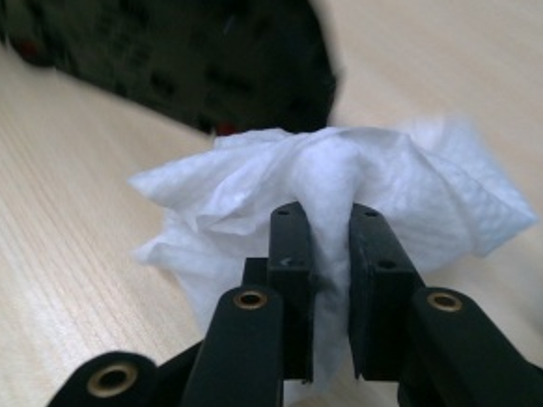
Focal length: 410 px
please estimate depth for the spot at (30, 19)
1) 134 mm 2) 264 mm 3) 188 mm 4) 371 mm
Answer: 1
dist the spot at (30, 19) to the spot at (49, 53)?
1) 28 mm 2) 14 mm
Answer: 2
What's the camera's distance to the crumpled white wipe @ (411, 182)?
1) 43 mm 2) 103 mm 3) 28 mm 4) 67 mm
Answer: 2
How far from the camera would you say the spot at (181, 154) is?
1) 63 mm 2) 141 mm 3) 94 mm
Answer: 2
Camera distance of the spot at (536, 56)?
1) 51 mm 2) 91 mm 3) 163 mm 4) 291 mm
Answer: 3
